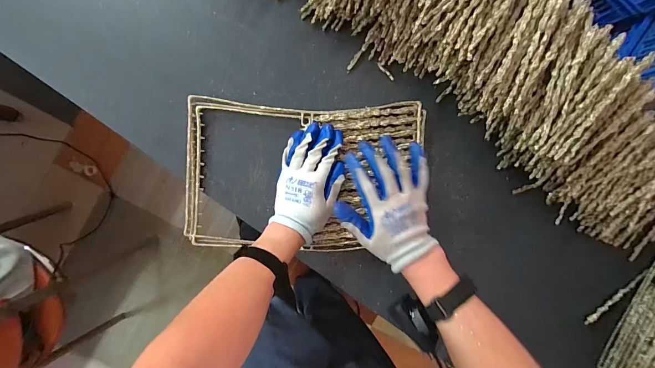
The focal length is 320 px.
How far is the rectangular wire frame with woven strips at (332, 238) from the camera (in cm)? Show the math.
Opposite edges: (186, 137), (424, 143)
Real size ≈ 37.7 cm
Size in the image = √((424 - 186)² + (143 - 137)²) = 238 px
Depth = focal length · real size / size in the image = 320 · 37.7 / 238 = 50.7 cm
